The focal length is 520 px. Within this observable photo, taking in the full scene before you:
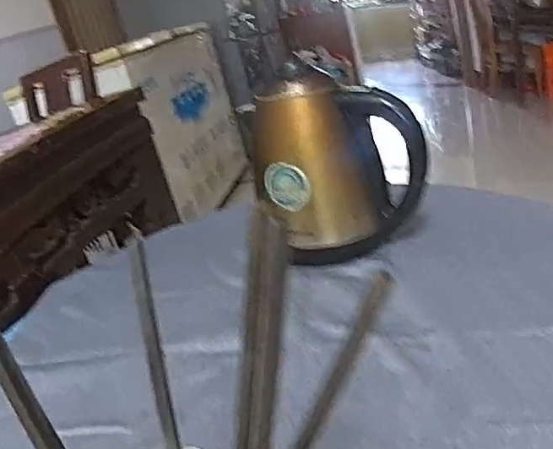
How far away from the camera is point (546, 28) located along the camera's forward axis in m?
3.47

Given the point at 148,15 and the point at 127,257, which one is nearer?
the point at 127,257

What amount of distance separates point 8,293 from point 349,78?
402.9cm

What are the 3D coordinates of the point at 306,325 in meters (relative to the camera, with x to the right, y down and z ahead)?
(0.029, 0.095, 0.487)

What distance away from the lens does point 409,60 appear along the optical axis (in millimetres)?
5276

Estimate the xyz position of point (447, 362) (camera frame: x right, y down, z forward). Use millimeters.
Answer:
(144, 106, 405)

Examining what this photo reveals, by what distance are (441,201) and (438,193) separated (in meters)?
0.03

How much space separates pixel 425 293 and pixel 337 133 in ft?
0.61

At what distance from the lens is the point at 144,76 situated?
6.085ft

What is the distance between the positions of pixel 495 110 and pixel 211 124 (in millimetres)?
2139

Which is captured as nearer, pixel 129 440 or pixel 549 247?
pixel 129 440

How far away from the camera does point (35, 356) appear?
534 mm

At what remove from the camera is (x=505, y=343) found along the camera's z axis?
412mm

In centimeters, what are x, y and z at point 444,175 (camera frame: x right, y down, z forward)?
(80.9, -27.3, 244.9)

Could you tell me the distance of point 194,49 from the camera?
7.832ft

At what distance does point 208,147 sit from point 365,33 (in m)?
3.42

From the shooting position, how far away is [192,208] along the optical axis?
7.080 ft

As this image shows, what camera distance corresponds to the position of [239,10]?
10.193 ft

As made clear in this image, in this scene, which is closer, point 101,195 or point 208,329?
point 208,329

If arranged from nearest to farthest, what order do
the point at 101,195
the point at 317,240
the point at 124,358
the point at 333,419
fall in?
the point at 333,419, the point at 124,358, the point at 317,240, the point at 101,195

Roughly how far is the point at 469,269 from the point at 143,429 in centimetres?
36.5

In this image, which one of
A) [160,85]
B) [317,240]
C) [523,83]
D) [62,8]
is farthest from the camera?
[523,83]

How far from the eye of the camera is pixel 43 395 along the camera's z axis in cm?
46.5
